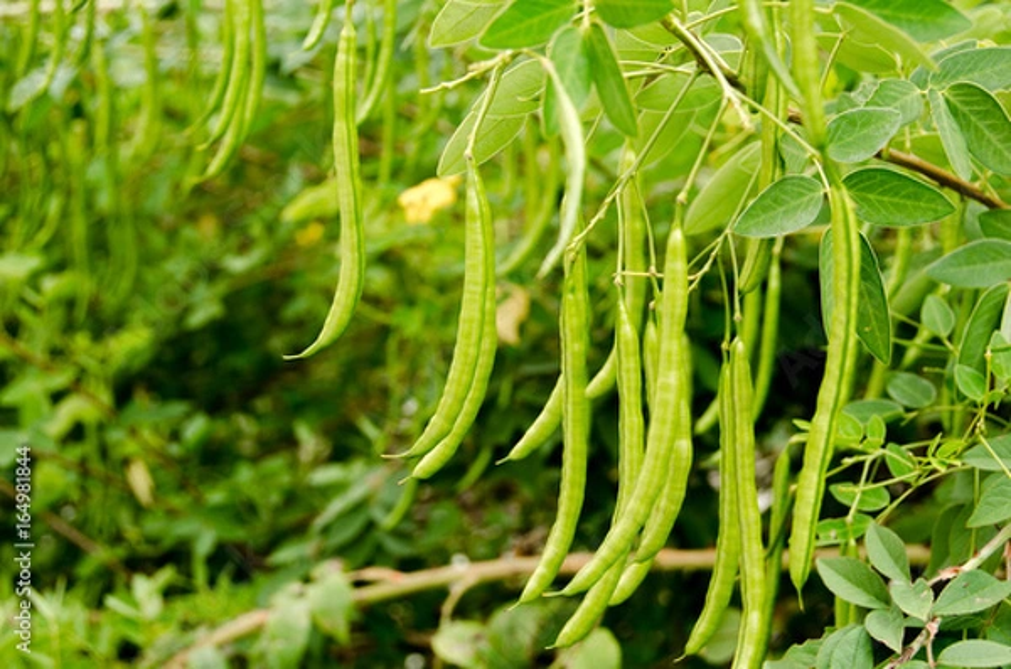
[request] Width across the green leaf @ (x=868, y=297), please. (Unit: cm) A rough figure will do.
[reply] 2 centimetres
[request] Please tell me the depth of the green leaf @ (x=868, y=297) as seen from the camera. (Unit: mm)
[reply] 535 millimetres
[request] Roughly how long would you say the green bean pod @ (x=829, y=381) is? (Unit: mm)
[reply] 118 millimetres
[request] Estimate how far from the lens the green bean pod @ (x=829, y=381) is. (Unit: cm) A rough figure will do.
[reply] 49 centimetres
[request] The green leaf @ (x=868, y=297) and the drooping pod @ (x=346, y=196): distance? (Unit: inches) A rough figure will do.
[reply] 7 inches
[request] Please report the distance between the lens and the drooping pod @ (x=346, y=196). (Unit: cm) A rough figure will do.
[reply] 55 centimetres
